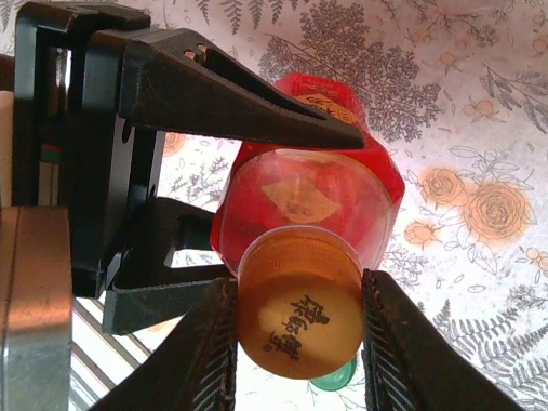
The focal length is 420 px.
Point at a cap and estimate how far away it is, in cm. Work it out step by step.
Pixel: (301, 319)
Edge pixels: (300, 226), (300, 379)
Apparent size = 379 - 226 = 153 px
Physical size ≈ 3.4 cm
Depth = focal length · physical size / apparent size = 420 · 3.4 / 153 = 9.3 cm
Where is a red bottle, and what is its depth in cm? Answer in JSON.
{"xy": [277, 246], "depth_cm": 9.5}
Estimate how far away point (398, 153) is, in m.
0.33
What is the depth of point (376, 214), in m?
0.13
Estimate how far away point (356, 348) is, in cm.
9.2
